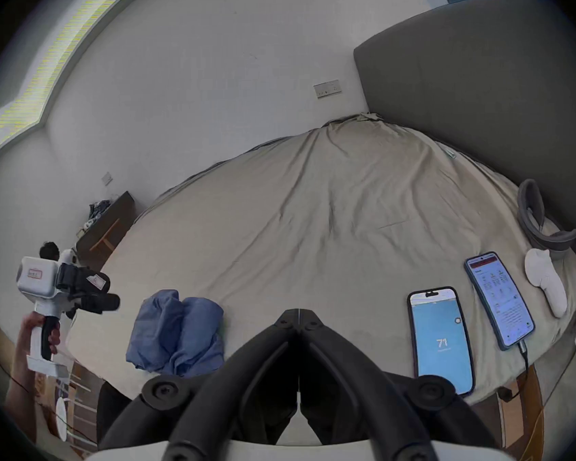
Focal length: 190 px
(1) Tell me the distance between the surface at (x=244, y=178) and the surface at (x=322, y=299). (in cm) Number only.
Solution: 74.9
(2) Give me the range from the camera to the surface at (x=322, y=291). (in cm) Number only.
Solution: 30.8
(3) If I drew a straight line from the surface at (x=237, y=282) to the surface at (x=299, y=89), how long would it be (cm)? Number only.
Solution: 129.8
